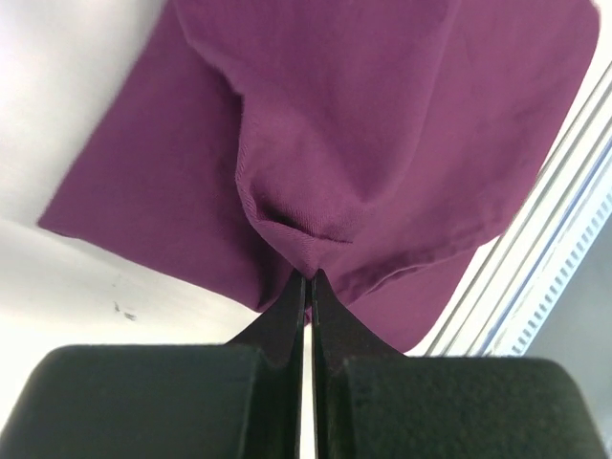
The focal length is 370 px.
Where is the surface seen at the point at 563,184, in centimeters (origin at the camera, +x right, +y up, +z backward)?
(24.4, 4.7, -35.9)

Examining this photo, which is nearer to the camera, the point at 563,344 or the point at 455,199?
the point at 455,199

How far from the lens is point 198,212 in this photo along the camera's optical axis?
0.593 feet

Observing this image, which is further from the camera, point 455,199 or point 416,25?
point 455,199

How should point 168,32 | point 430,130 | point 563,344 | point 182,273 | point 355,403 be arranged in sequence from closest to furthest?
point 355,403 → point 168,32 → point 182,273 → point 430,130 → point 563,344

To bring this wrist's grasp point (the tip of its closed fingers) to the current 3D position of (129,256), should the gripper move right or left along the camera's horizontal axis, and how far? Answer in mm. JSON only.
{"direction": "left", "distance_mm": 87}

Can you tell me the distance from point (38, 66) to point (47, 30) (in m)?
0.016

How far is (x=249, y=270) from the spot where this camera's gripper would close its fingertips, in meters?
0.050

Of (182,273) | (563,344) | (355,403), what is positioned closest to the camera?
(355,403)

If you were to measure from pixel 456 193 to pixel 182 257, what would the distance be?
0.579 ft

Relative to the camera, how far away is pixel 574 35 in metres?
0.250

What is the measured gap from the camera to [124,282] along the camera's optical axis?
0.658 feet

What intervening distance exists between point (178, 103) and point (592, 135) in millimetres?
388

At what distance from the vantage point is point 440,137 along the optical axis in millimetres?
235

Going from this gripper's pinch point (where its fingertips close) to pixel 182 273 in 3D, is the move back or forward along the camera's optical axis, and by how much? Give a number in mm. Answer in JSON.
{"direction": "forward", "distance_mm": 36}

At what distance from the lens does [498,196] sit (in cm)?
25.1

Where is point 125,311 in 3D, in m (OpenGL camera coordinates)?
(-0.103, -0.044, -0.204)

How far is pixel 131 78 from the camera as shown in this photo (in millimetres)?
168

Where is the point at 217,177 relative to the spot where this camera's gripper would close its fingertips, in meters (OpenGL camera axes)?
(-0.044, 0.047, -0.029)

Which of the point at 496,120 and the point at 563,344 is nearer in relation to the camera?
the point at 496,120

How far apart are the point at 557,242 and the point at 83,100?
1.370 ft

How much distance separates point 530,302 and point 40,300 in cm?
41.0

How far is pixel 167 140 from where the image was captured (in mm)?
172

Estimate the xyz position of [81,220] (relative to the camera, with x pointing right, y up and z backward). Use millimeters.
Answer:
(-106, 5, -170)

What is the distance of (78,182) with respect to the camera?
16.8cm

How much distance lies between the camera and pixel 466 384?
0.105ft

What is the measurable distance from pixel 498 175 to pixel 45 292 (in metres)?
0.276
